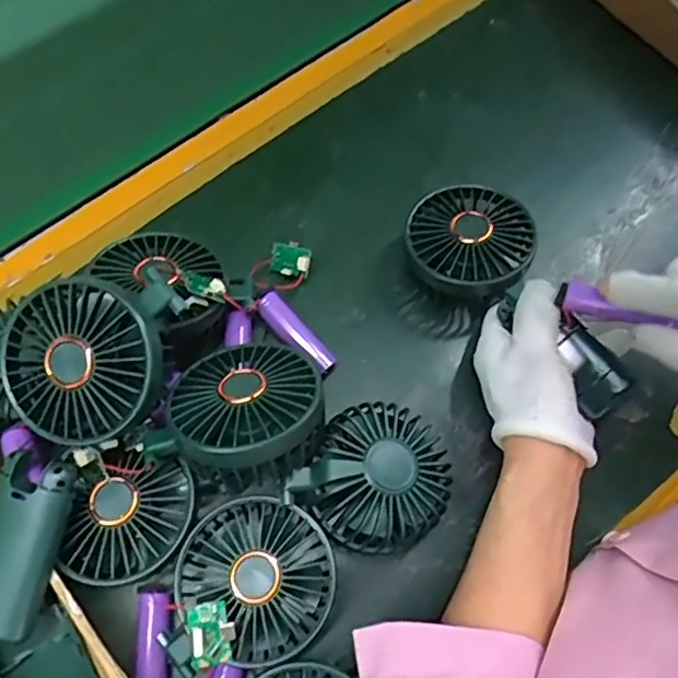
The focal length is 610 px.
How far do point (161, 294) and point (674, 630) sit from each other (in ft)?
0.963

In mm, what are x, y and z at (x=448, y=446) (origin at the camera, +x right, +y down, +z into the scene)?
(74, 72, 410)

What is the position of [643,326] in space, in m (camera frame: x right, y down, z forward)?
(0.172, -0.007, 0.347)

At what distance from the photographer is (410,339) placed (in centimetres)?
44.8

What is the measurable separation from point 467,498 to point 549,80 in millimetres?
461

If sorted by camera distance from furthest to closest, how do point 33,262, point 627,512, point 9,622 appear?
point 33,262
point 627,512
point 9,622

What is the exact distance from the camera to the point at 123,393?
318 millimetres

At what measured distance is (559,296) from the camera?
37.3 cm

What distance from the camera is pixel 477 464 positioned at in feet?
1.335

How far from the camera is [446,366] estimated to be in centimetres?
43.7

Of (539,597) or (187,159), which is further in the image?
(187,159)

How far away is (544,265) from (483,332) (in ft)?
0.325

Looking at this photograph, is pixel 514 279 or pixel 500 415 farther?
pixel 514 279

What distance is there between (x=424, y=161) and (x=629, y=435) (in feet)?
0.905

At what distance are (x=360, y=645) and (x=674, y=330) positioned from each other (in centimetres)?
24.1

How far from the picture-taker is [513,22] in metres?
0.607

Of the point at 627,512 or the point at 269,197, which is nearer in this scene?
the point at 627,512

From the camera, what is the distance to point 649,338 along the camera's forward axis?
34.6cm

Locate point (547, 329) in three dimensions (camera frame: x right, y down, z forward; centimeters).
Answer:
(12.7, -0.6, 37.4)

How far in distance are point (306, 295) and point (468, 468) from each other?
165 mm

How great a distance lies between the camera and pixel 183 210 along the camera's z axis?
50.3cm

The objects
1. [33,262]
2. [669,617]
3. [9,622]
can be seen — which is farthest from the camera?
[33,262]

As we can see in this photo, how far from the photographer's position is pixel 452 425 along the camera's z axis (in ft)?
1.371
